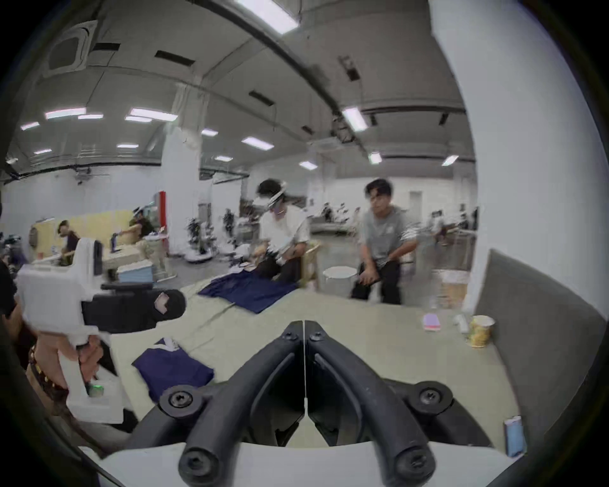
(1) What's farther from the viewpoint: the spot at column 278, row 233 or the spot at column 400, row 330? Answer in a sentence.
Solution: Of the spot at column 278, row 233 and the spot at column 400, row 330, the one sitting further away is the spot at column 278, row 233.
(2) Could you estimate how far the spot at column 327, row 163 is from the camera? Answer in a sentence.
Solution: The range from the camera to the spot at column 327, row 163 is 8.27 m.
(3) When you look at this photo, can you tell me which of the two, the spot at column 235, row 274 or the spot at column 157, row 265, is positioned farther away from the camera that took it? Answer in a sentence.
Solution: Comparing how far the spot at column 235, row 274 and the spot at column 157, row 265 are from the camera, the farther is the spot at column 157, row 265.
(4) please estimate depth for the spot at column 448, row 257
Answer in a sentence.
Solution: Measured from the camera, the spot at column 448, row 257 is 3.91 m away.
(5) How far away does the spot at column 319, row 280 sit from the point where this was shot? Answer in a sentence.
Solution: From the viewpoint of this photo, the spot at column 319, row 280 is 1.73 m away.
